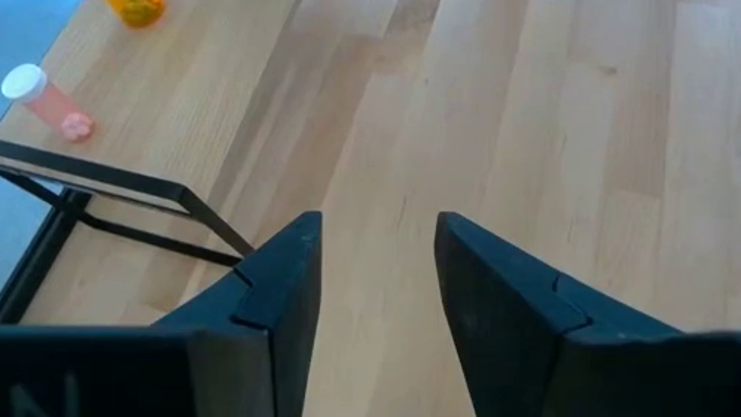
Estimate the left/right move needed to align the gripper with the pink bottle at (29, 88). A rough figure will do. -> Probably 20 cm to the left.
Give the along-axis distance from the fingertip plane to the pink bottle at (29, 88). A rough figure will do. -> The pink bottle at (29, 88) is 20 cm ahead.
